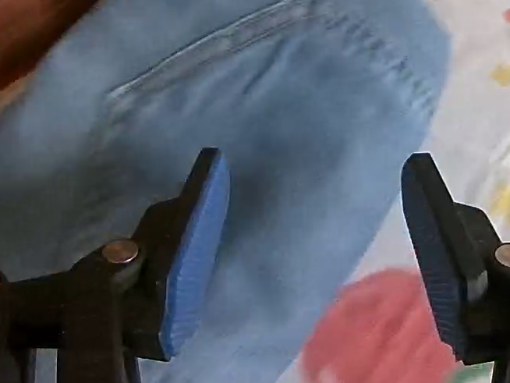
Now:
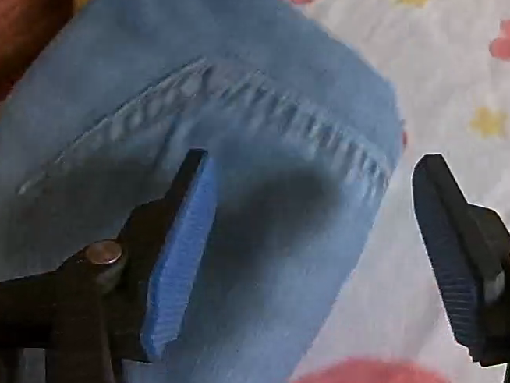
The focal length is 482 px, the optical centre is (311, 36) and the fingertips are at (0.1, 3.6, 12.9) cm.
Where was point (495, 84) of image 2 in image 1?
out of view
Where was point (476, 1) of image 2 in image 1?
out of view
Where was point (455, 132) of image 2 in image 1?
[476, 82]
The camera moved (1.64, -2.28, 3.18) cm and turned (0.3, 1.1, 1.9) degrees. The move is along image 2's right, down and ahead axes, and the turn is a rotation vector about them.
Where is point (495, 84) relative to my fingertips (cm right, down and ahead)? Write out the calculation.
Same point in image 1: out of view, so can't triangulate
Depth by eye ≈ 24.2 cm
Right of the camera ≈ 9.8 cm
Down from the camera ≈ 2.6 cm
Offset = (right, down, depth) - fingertips = (9.8, 2.6, 24.2) - (0.1, 3.6, 12.9) = (9.7, -1.0, 11.3) cm
Is that point where the fingertips would close? no
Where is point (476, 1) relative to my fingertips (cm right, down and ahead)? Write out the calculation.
Same point in image 1: out of view, so can't triangulate
Depth by eye ≈ 29.4 cm
Right of the camera ≈ 10.5 cm
Down from the camera ≈ -2.2 cm
Offset = (right, down, depth) - fingertips = (10.5, -2.2, 29.4) - (0.1, 3.6, 12.9) = (10.4, -5.8, 16.5) cm
Is that point where the fingertips would close? no
